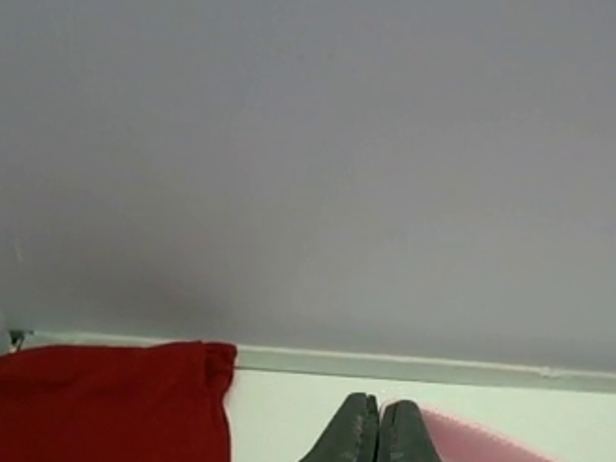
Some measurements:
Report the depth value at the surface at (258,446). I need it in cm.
74.1 cm

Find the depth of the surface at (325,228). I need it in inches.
29.0 in

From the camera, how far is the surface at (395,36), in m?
0.608 m

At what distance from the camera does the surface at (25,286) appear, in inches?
32.3 in

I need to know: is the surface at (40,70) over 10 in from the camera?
yes

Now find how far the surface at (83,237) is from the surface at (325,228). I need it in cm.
24.1 cm

